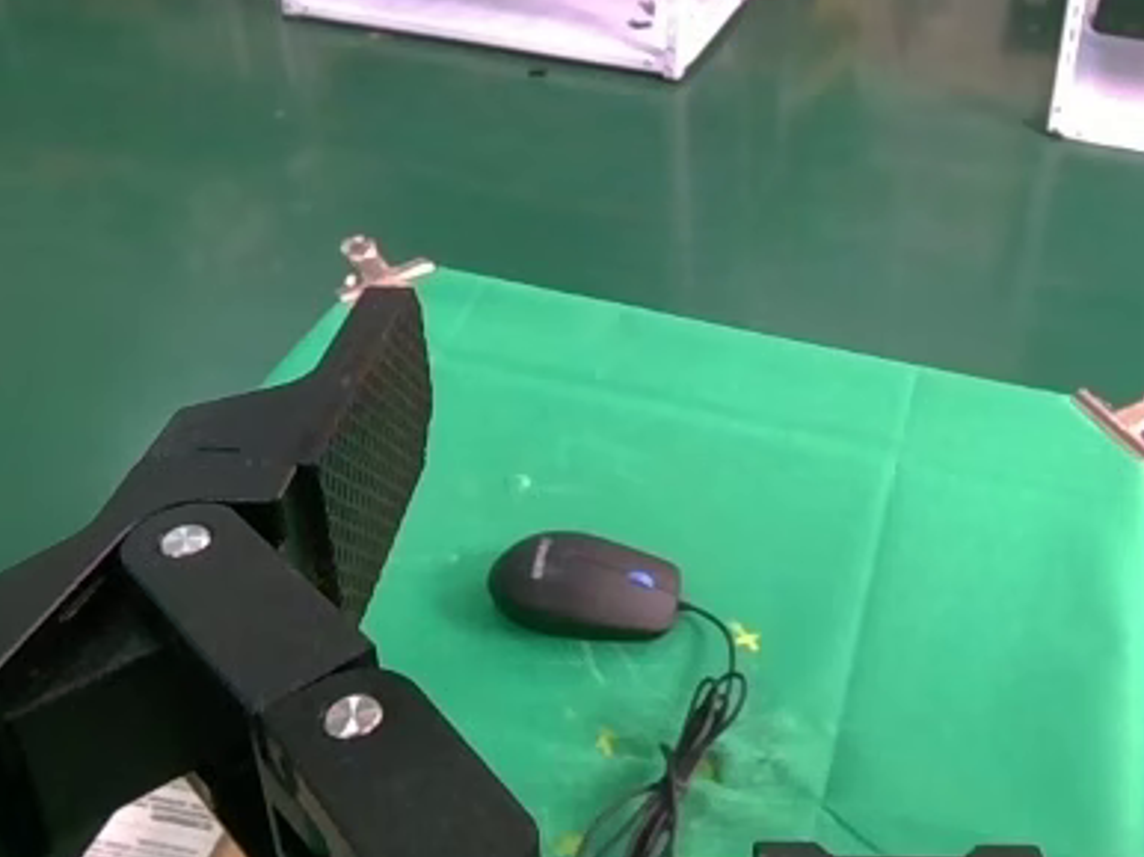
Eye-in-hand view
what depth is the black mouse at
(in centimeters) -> 62.9 cm
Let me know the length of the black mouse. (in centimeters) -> 9.3 cm
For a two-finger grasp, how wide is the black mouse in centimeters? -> 4.7 cm
